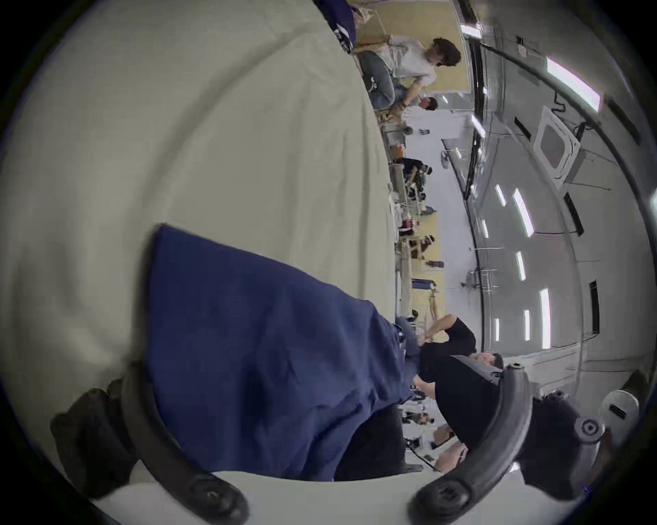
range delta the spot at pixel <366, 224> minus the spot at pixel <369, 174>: -0.08 m
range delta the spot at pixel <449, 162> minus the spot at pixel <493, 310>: 1.34 m
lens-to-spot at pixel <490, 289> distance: 6.40 m
